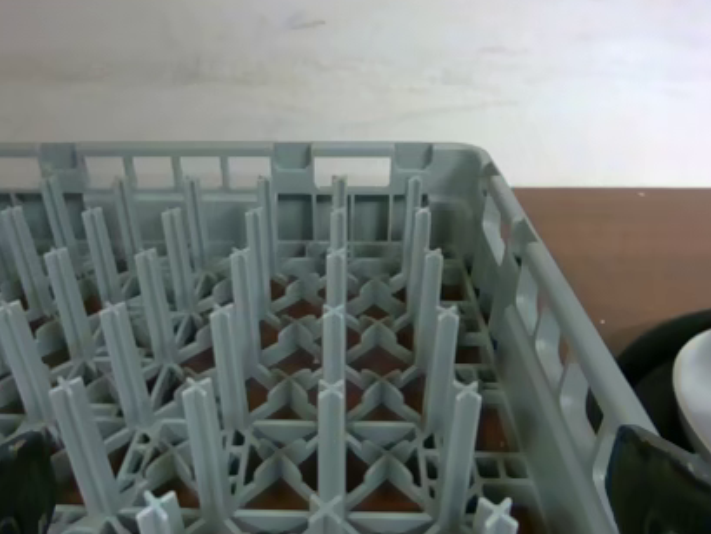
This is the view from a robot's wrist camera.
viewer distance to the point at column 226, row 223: 472 millimeters
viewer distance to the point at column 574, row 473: 231 millimeters
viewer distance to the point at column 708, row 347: 370 millimeters
